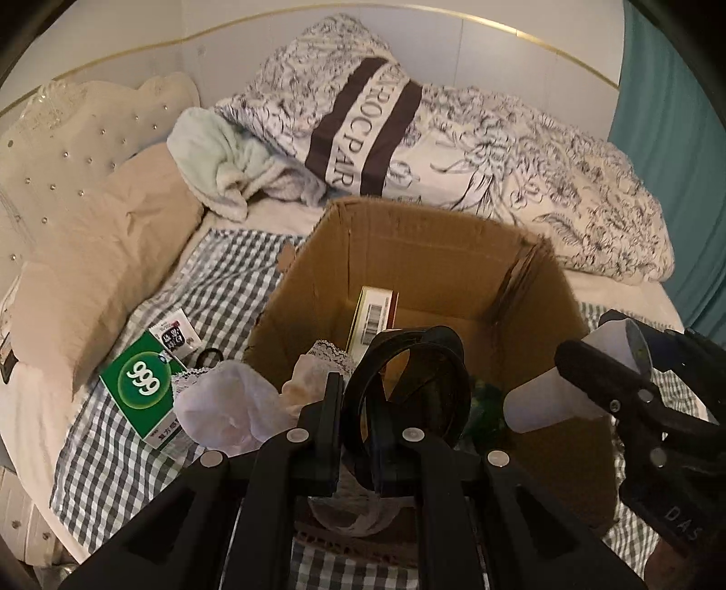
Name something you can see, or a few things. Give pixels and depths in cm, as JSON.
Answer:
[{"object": "cardboard box", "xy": [409, 254], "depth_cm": 29.0}]

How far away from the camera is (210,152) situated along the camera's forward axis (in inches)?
16.88

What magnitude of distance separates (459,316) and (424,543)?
325 mm

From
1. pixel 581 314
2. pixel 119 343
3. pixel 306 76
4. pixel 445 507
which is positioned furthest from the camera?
pixel 306 76

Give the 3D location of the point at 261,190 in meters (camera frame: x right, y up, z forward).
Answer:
(-0.195, 0.260, 0.541)

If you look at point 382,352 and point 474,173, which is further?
point 474,173

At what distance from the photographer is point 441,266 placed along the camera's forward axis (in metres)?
0.291

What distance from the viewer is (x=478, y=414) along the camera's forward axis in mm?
242

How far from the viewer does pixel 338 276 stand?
296 mm

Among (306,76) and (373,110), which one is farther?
(306,76)

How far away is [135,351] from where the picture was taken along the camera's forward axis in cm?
21.1

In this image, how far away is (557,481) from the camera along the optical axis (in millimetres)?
137

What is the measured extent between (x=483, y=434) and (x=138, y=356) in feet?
1.126

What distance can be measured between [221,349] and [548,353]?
0.348 metres

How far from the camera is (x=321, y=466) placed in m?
0.069

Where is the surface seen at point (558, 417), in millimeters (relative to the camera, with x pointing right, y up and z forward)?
(101, -52, 102)

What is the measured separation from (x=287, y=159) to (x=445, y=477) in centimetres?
51.3

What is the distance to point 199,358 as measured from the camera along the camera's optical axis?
0.300 metres
